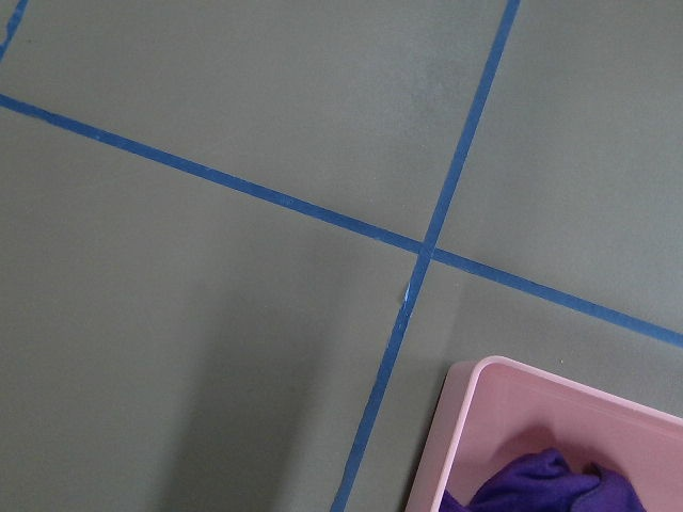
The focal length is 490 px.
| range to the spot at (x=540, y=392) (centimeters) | 38 |
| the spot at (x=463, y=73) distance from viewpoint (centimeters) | 42 |
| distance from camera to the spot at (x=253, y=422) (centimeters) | 38 |
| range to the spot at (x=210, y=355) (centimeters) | 39 |
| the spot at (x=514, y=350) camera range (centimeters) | 39 |
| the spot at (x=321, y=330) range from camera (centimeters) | 39 |
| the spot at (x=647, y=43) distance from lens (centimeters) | 43 |
